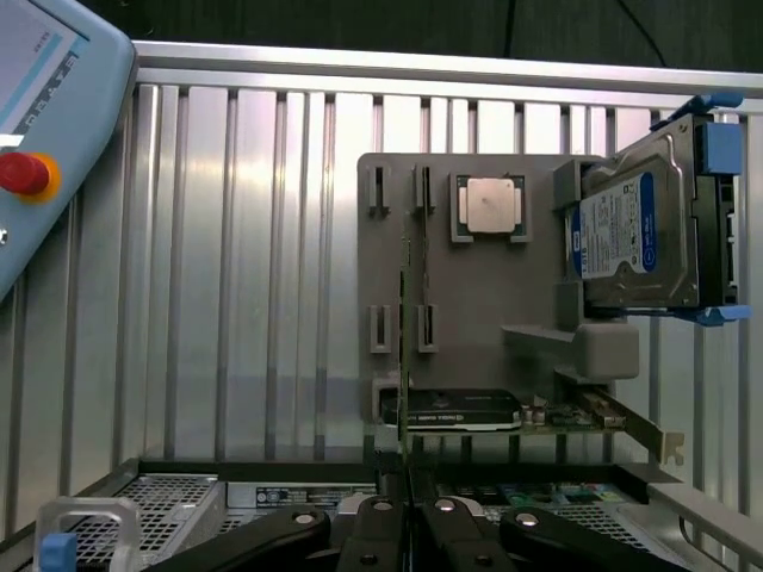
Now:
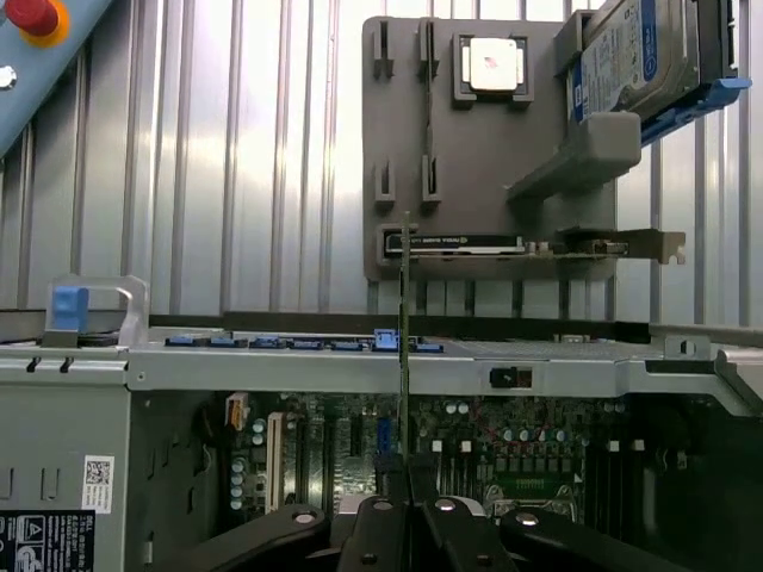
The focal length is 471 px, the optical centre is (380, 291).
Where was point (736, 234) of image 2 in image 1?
[735, 366]
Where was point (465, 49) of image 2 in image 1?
[462, 190]
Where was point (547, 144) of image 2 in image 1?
[545, 282]
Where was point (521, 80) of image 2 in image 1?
[519, 221]
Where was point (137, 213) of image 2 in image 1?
[130, 357]
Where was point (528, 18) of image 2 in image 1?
[526, 150]
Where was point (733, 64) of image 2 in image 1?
[733, 282]
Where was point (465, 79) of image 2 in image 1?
[462, 220]
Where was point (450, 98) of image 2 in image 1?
[446, 238]
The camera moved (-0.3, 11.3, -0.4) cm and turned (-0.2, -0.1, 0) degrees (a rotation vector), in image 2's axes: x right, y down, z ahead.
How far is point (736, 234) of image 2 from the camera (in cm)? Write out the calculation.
Match in image 1: (735, 366)
Lens distortion: small
Without the rotation = (735, 366) rotated by (0.2, 0.1, 0) degrees = (736, 364)
Parallax in y = 364 - 234 = 130 px
Pixels from centre = 364 - 291 = 73 px
Depth = (focal length * move down - pixels from centre * move ahead) / parallax = (471 * 11.3 - 73 * (-0.4)) / 130 = (5322.3 - (-29.2)) / 130 = 5351.5 / 130 = 41.2 cm
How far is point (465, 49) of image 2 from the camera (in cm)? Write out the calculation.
Match in image 1: (462, 190)
Lens distortion: small
Without the rotation = (462, 190) rotated by (0.2, 0.1, 0) degrees = (463, 188)
Parallax in y = 188 - 49 = 139 px
Pixels from centre = 188 - 291 = -103 px
Depth = (focal length * move down - pixels from centre * move ahead) / parallax = (471 * 11.3 - (-103) * (-0.4)) / 139 = (5322.3 - 41.2) / 139 = 5281.1 / 139 = 38.0 cm
